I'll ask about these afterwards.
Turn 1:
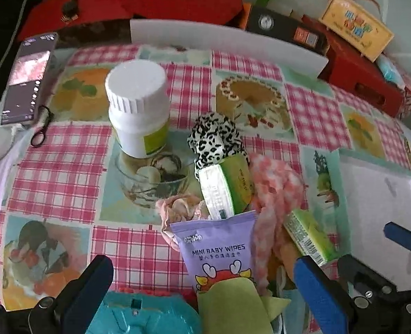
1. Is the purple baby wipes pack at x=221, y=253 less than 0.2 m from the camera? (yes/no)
yes
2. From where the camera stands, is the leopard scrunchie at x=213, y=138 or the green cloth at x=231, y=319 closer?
the green cloth
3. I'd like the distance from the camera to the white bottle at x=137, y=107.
approximately 0.153 m
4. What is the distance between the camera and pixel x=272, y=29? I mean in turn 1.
approximately 0.333 m
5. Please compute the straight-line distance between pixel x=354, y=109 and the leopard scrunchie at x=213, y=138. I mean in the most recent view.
approximately 0.346 m
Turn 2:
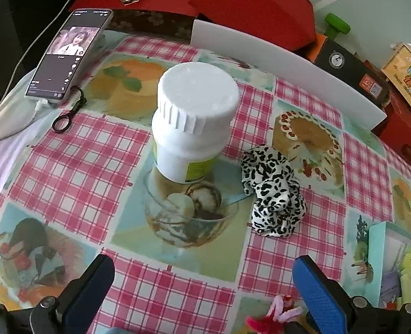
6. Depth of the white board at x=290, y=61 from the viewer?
approximately 0.314 m
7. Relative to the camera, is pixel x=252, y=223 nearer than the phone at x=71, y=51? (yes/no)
yes
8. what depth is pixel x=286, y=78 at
approximately 0.338 m
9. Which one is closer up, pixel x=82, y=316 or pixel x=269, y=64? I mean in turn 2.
pixel x=82, y=316
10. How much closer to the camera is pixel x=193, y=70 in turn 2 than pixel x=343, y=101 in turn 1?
0.226 m
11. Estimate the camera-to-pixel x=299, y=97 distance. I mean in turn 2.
approximately 0.288 m
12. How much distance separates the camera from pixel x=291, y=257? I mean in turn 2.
approximately 0.182 m
